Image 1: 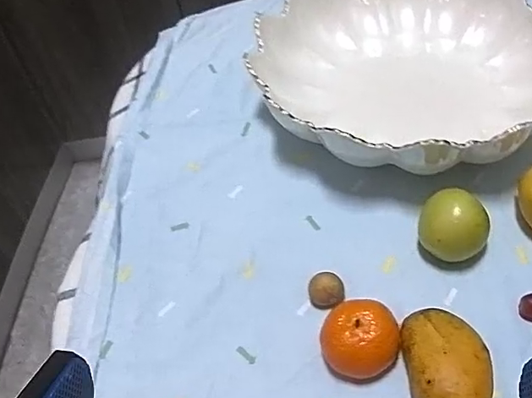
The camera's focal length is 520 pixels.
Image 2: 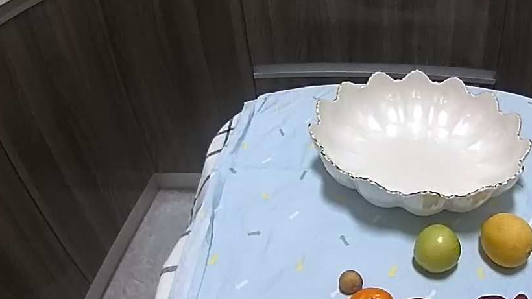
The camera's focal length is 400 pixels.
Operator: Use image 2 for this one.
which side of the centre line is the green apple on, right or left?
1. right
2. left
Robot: 1
